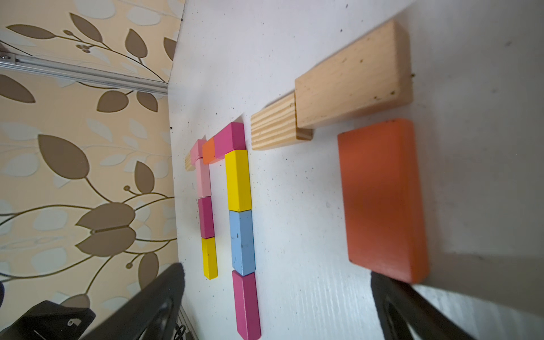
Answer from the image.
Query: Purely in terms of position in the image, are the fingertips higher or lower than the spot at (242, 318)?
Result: higher
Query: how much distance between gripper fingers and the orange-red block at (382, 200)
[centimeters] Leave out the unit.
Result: 6.0
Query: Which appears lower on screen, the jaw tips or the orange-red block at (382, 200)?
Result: the jaw tips
